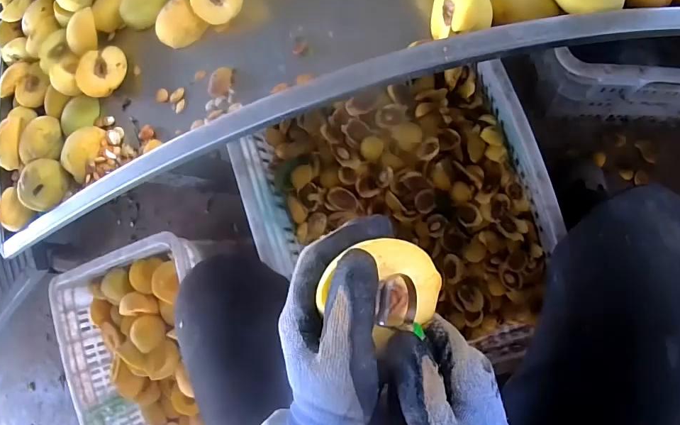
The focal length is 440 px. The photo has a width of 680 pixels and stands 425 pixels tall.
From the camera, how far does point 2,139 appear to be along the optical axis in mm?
449

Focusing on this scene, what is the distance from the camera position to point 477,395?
222 mm

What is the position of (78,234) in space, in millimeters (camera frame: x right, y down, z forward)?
(-695, 26, 1016)

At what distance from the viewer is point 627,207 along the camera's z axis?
25.7 centimetres

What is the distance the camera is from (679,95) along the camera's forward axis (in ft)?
1.575

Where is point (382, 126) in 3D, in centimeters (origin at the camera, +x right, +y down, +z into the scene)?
(5.3, -11.1, 55.1)

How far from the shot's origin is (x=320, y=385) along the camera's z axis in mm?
224

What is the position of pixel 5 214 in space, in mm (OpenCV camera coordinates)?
(-449, -24, 463)

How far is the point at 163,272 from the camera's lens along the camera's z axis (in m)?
0.648

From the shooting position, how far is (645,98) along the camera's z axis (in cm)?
51.0

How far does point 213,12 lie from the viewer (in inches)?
16.59

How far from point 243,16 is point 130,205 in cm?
68.8

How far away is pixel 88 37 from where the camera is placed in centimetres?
45.8

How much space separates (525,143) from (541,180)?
0.045 m

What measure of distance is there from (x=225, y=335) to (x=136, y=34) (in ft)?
1.307

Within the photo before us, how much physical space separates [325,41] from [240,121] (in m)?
0.117

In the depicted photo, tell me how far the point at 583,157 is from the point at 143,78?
67.2cm
